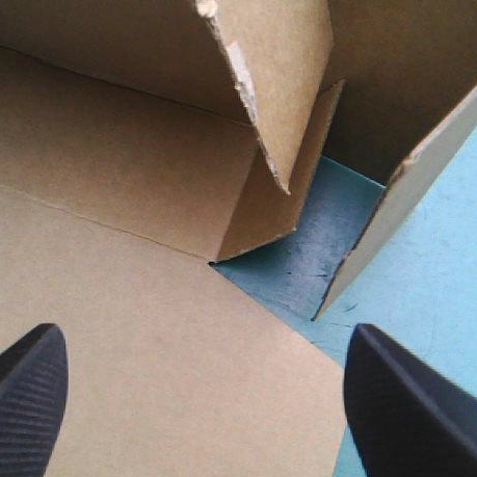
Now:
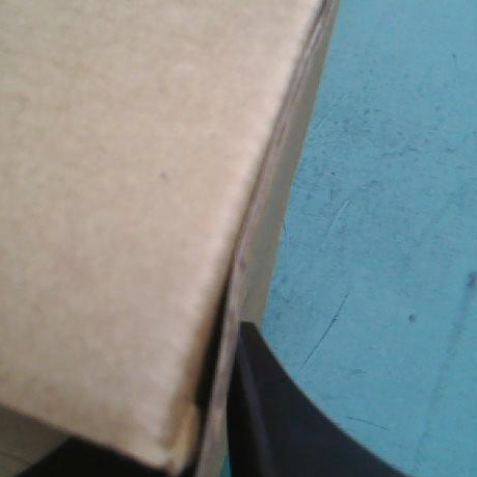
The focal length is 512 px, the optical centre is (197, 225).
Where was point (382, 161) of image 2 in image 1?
out of view
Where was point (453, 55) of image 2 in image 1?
out of view
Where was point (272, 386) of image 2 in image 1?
on the gripper
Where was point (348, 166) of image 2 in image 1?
out of view
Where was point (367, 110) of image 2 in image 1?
out of view
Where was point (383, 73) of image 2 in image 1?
out of view
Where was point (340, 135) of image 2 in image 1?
out of view
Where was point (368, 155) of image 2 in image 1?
out of view
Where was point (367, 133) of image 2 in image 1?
out of view
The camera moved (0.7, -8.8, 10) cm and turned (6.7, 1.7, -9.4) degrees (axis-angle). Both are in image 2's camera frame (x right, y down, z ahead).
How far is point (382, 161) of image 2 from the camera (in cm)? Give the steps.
Same point in image 1: out of view, so can't triangulate
Depth by eye ≈ 28.7 cm
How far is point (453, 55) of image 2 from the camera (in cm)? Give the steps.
Same point in image 1: out of view, so can't triangulate
Depth by eye ≈ 31.5 cm
